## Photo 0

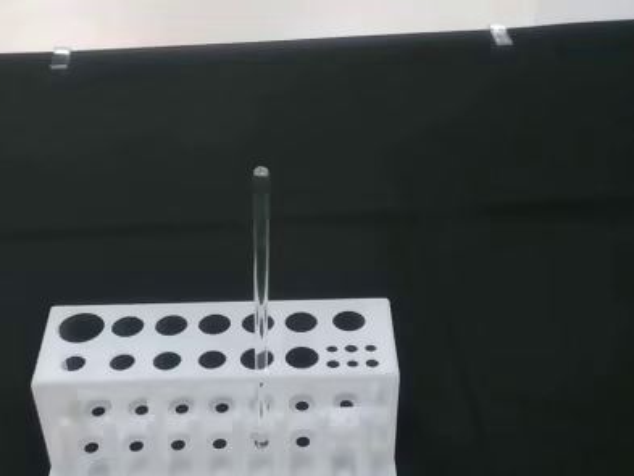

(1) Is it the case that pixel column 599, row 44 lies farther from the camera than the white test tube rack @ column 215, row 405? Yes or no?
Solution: yes
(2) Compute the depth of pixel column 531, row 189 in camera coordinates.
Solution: 91.9 cm
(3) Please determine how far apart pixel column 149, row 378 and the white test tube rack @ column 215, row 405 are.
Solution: 5.4 cm
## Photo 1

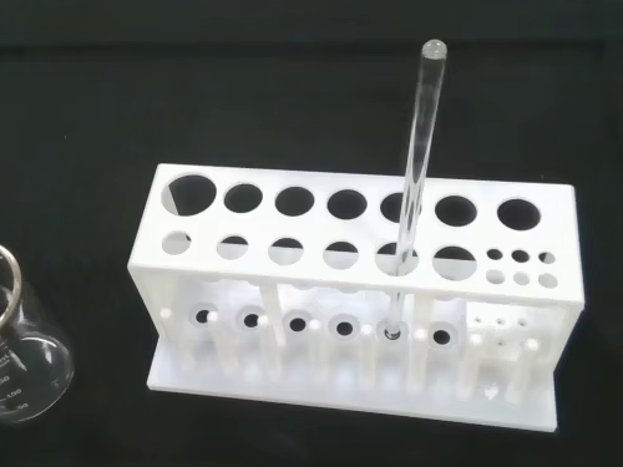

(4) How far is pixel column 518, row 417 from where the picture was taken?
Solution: 42.2 cm
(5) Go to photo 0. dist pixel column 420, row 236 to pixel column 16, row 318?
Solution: 34.6 cm
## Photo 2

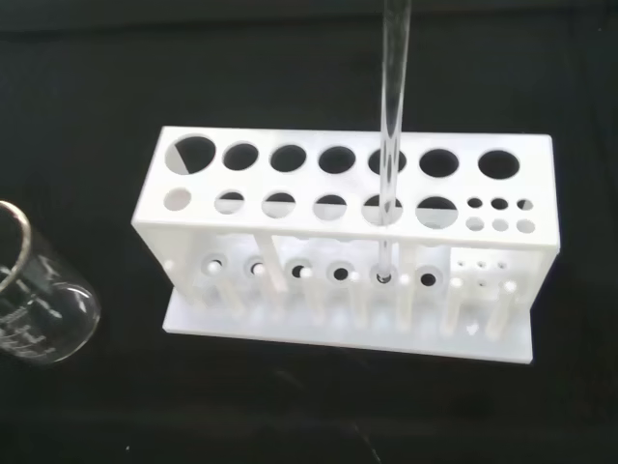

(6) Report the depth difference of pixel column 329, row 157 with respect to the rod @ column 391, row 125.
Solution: 11.3 cm
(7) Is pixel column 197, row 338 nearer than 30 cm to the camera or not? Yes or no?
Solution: no
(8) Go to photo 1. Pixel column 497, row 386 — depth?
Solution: 42.9 cm
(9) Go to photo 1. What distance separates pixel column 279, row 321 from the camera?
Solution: 42.6 cm
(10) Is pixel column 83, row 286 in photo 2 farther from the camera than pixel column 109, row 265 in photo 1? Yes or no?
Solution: no
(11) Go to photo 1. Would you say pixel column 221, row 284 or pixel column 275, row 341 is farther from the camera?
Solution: pixel column 221, row 284
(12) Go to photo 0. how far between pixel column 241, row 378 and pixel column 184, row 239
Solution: 27.0 cm
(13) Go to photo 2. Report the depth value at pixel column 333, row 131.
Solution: 34.6 cm
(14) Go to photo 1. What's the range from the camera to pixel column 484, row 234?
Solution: 39.1 cm
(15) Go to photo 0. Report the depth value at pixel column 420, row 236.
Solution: 86.3 cm
